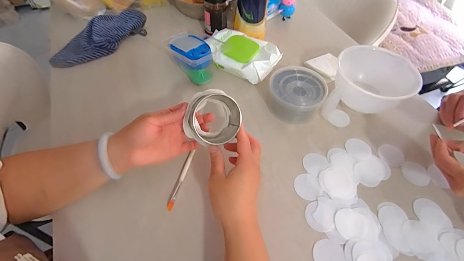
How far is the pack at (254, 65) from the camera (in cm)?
60.4
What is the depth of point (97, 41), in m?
0.621
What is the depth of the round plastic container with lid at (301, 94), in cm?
53.2
